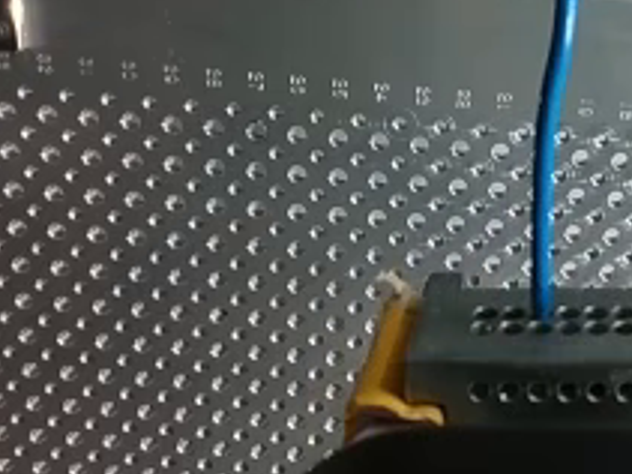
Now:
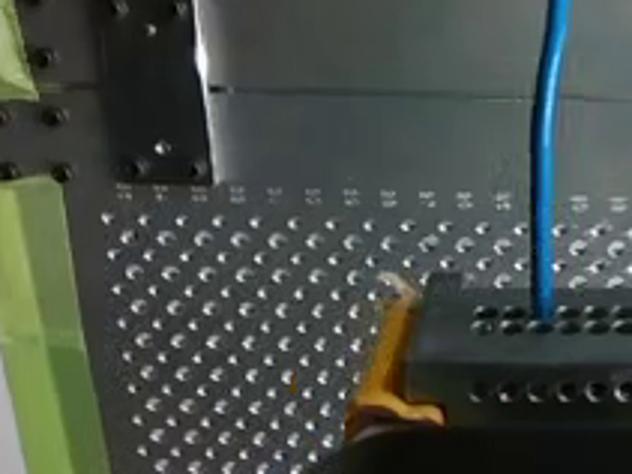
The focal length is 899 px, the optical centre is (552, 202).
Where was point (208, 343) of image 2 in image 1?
[8, 229]
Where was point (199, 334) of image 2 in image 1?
[1, 219]
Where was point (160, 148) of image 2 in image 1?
out of view
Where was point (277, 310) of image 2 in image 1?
[85, 196]
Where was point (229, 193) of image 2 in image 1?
[35, 61]
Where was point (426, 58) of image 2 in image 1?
out of view
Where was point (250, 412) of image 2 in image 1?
[56, 310]
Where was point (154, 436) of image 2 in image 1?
out of view
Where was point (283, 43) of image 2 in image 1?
out of view
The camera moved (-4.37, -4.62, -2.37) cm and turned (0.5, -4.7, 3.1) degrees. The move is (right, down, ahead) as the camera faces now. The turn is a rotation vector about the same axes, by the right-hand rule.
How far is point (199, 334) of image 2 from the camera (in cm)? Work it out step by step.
Same point in image 1: (1, 219)
Lens distortion: small
With the camera's turn undone = (1, 219) rotated by (-0.5, 4.7, -3.1) degrees = (99, 252)
Disparity in x = 99 - 199 = -100 px
Pixels from centre = 99 - 552 = -453 px
Depth = (focal length · move right - pixels from centre · move ahead) / disparity = (899 · (-4.37) - (-453) · (-2.37)) / (-100) = (-3928.63 - 1073.61) / (-100) = -5002.24 / (-100) = 50.0 cm
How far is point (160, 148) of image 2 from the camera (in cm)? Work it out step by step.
Same point in image 1: out of view, so can't triangulate
Depth by eye ≈ 46.4 cm
